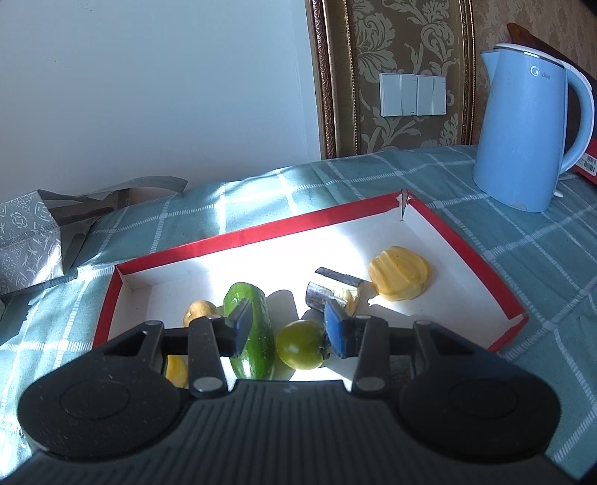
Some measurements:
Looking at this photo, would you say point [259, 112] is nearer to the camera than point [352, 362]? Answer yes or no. no
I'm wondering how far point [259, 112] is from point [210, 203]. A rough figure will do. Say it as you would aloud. twenty-six centimetres
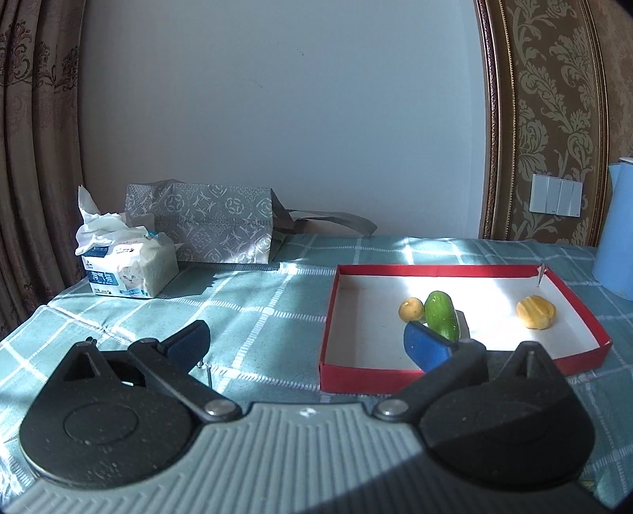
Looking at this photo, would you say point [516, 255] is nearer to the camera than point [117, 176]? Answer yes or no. yes
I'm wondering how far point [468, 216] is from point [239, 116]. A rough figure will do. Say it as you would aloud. sixty-three centimetres
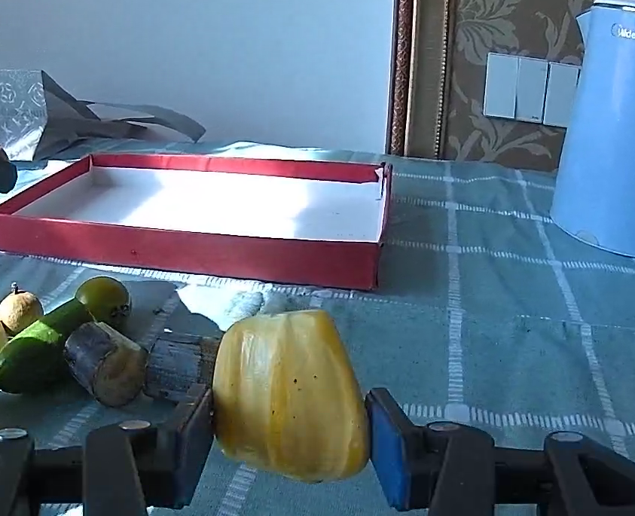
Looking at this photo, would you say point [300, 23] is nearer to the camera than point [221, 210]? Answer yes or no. no
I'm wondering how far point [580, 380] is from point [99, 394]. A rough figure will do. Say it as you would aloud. twenty-six centimetres
